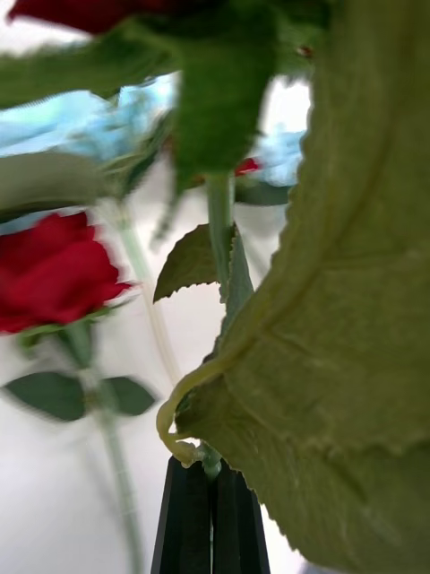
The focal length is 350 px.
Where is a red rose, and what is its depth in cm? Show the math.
Location: (62, 270)
Edges: (30, 229), (70, 321)
Size in pixels = sqrt((70 - 30)^2 + (321 - 229)^2) = 100 px
Real size ≈ 5.6 cm
Distance = focal length * real size / size in pixels = 350 * 5.6 / 100 = 19.6 cm
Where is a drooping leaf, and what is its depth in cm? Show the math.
Location: (57, 395)
Edges: (40, 411), (53, 372)
Size in pixels = sqrt((53 - 40)^2 + (411 - 372)^2) = 41 px
Real size ≈ 2.6 cm
Distance = focal length * real size / size in pixels = 350 * 2.6 / 41 = 22.2 cm
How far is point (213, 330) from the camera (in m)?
0.353
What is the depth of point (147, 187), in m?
0.324
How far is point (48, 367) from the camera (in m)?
0.242
